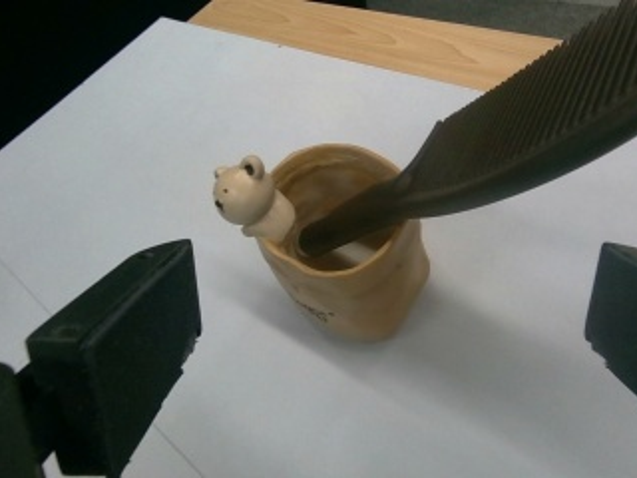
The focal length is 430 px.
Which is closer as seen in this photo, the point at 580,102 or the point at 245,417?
the point at 580,102

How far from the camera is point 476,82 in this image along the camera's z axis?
0.342 metres

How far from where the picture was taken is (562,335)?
0.202 meters

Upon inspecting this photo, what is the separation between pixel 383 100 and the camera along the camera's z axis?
1.089 feet

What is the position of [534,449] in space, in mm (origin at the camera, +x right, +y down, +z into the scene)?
(94, 92, 181)

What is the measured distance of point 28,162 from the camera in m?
0.432

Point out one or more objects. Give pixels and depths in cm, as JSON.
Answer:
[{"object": "comb", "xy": [568, 120], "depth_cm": 8.7}]

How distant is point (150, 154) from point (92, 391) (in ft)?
1.155

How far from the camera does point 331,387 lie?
0.225 meters

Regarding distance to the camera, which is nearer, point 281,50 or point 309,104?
point 309,104

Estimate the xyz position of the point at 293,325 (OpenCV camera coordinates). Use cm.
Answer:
(-1.4, 5.0, 25.1)

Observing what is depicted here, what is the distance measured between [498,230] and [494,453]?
0.118 m

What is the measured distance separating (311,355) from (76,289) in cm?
18.9

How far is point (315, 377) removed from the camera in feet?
0.756

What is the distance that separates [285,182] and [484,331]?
0.125 metres

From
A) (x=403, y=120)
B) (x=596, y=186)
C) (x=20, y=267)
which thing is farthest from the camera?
(x=20, y=267)

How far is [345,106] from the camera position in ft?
1.123

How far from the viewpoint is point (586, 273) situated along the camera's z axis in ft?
0.701
